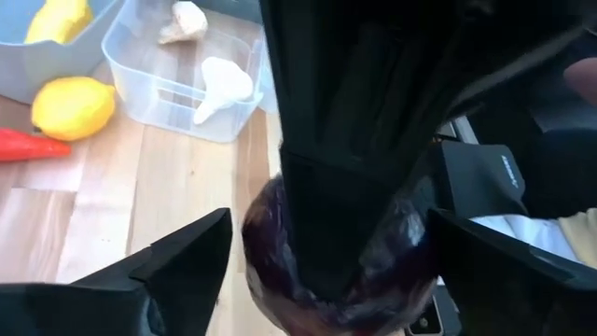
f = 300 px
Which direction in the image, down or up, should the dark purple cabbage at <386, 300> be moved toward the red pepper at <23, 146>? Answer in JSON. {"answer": "up"}
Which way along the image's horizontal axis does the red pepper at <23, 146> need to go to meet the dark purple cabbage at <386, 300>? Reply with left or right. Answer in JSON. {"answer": "right"}
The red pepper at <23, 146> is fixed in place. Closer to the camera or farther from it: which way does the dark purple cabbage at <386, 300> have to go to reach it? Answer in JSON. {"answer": "farther"}
